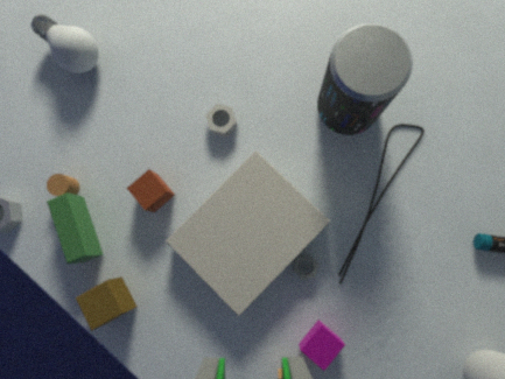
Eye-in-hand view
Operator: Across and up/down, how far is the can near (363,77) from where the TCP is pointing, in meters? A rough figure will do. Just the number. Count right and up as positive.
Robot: +0.10, +0.13
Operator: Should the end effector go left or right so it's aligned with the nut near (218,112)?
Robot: left
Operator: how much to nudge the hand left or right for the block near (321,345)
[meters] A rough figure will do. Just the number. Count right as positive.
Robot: +0.07
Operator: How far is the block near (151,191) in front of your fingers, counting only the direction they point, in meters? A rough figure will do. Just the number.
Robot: 0.28
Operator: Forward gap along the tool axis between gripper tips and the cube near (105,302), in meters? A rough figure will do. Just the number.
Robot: 0.25
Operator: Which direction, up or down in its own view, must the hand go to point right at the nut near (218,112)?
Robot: up
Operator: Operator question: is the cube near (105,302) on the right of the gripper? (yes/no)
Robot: No.
